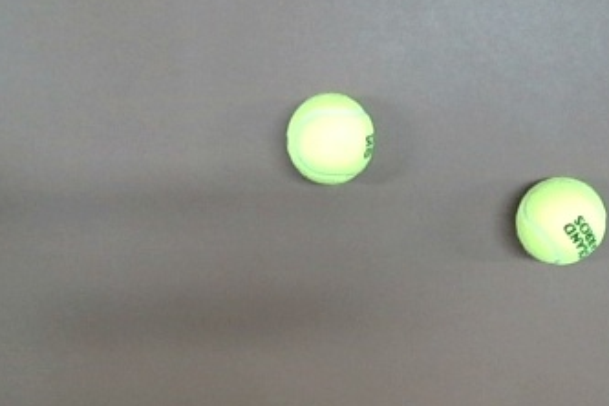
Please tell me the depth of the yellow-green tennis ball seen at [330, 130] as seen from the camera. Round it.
52 cm
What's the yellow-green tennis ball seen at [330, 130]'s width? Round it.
6 cm
